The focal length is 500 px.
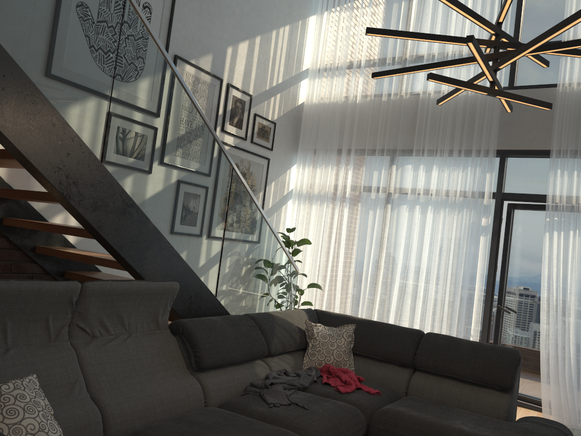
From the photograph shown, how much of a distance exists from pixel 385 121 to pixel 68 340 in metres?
4.35

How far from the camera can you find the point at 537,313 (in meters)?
4.99

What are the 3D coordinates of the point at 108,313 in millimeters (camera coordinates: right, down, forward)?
(-914, 479, 2520)

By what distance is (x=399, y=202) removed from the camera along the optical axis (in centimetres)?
554

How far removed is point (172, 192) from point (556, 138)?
3611 millimetres

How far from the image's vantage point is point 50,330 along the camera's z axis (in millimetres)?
2271

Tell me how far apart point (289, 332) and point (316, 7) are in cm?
443

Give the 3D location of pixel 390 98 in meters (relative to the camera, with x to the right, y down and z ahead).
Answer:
(1.14, -1.37, 5.75)

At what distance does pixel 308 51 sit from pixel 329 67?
454mm

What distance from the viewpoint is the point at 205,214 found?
3293 millimetres

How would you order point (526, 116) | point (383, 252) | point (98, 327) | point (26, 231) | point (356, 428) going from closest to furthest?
point (98, 327), point (356, 428), point (26, 231), point (526, 116), point (383, 252)

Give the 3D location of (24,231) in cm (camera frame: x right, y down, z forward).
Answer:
(-183, 9, 346)

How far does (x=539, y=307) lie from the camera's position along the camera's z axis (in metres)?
4.99

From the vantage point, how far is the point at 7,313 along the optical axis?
209 centimetres

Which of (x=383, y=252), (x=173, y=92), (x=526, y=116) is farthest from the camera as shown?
(x=383, y=252)

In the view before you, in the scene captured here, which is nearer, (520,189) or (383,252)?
(520,189)

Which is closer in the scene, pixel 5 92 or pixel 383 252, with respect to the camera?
pixel 5 92

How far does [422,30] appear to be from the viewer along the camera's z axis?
5666 millimetres

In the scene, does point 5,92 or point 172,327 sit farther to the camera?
point 172,327

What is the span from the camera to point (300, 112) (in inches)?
249

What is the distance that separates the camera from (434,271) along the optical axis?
5178 mm

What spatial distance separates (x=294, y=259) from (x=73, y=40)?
159 inches

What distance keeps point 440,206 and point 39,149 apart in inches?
157
